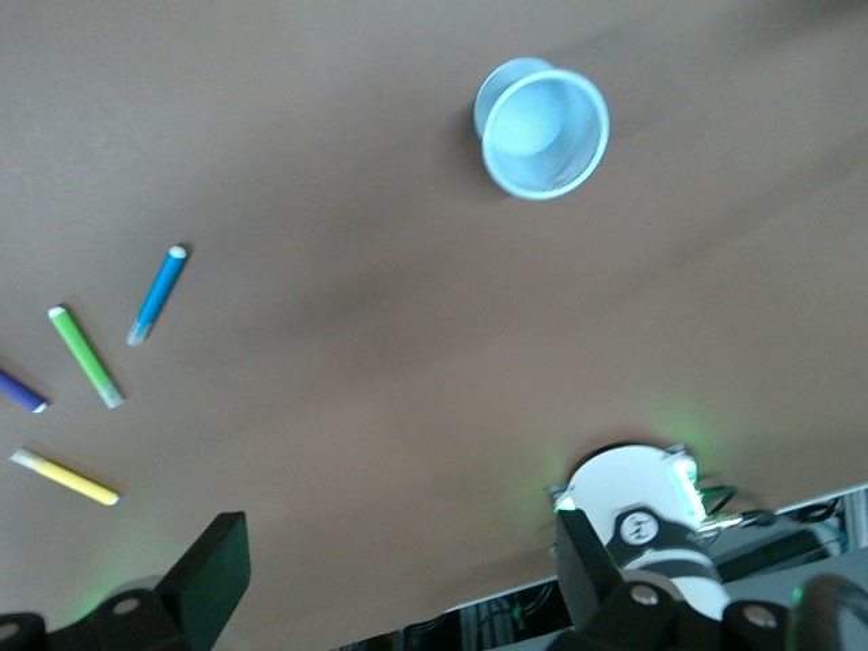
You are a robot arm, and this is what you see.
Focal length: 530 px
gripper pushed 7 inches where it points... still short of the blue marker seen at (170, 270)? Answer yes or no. Yes
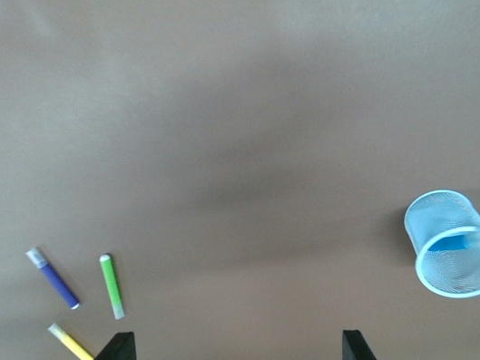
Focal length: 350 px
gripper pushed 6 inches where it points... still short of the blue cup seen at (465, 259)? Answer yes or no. Yes
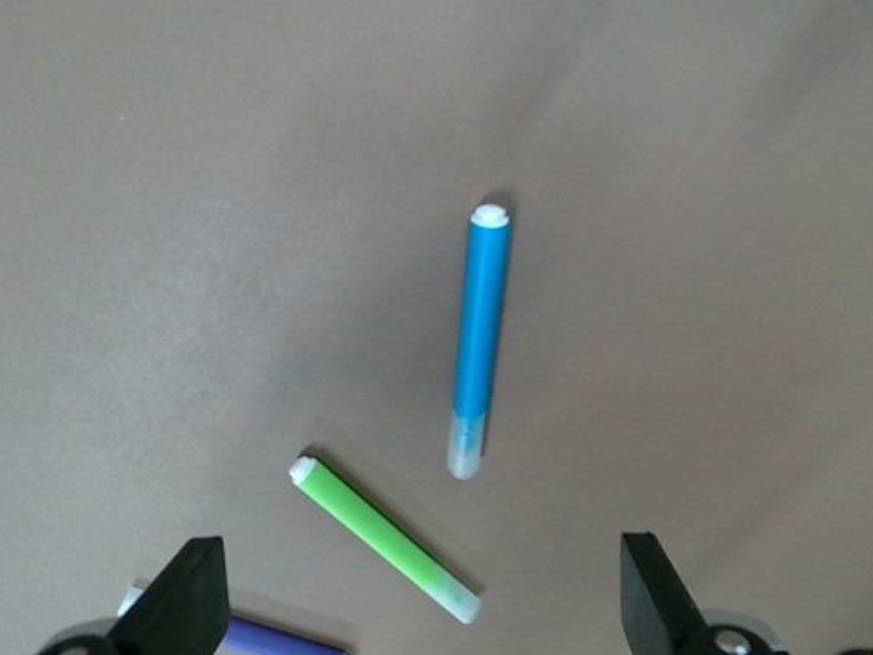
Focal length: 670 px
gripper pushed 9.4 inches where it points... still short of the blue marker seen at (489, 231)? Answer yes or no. No
